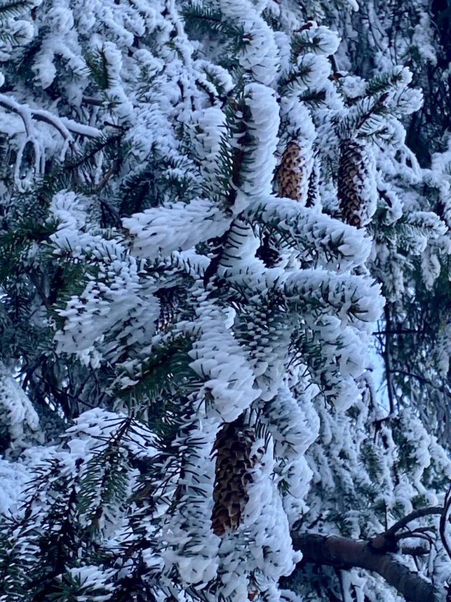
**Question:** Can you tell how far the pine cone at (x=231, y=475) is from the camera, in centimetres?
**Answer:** roughly 122.4 cm

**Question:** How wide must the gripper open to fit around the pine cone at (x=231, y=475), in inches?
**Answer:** roughly 1.4 in

